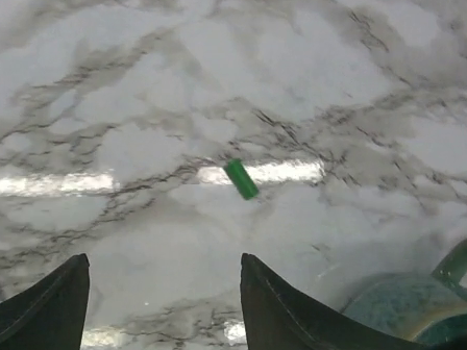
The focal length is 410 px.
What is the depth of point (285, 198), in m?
0.309
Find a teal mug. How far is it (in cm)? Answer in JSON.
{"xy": [415, 307], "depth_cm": 23.8}
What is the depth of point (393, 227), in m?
0.310
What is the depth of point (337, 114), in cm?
30.8
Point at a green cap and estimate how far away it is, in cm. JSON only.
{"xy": [235, 170], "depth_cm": 30.6}
